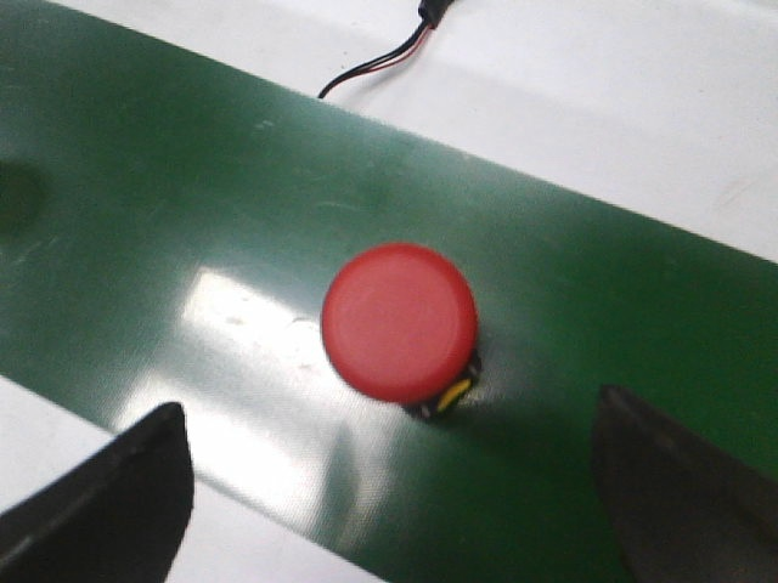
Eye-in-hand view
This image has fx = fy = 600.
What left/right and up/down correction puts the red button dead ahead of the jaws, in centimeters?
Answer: left 0.0, then up 2.1
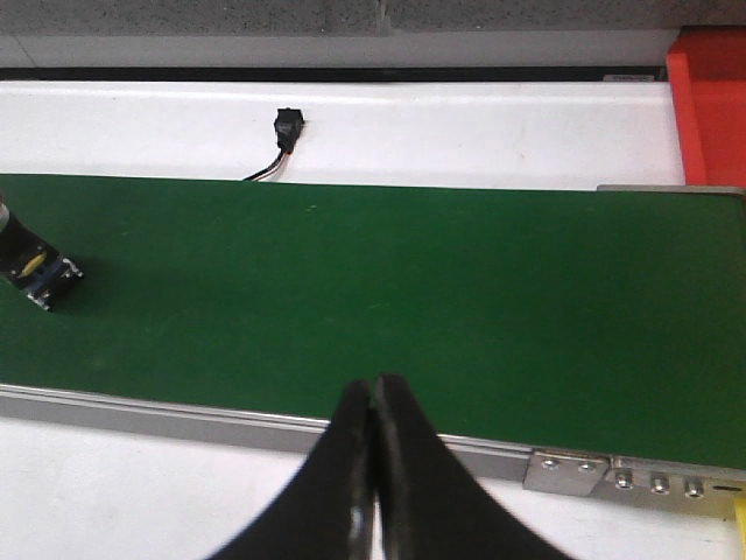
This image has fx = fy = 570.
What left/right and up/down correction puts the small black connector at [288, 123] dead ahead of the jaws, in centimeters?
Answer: left 7.3, then up 1.5
